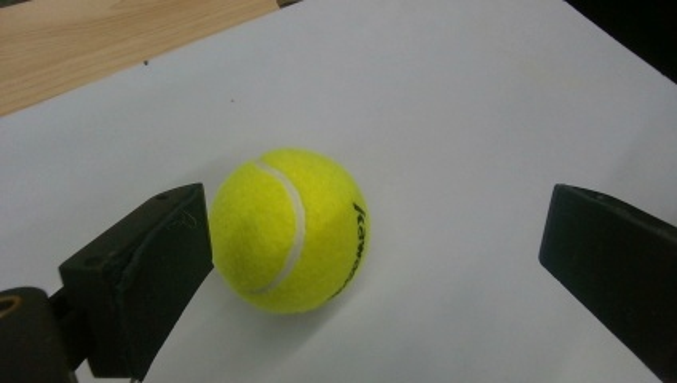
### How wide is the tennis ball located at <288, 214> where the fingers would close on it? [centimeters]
6.1 cm

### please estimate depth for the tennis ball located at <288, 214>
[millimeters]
118 mm

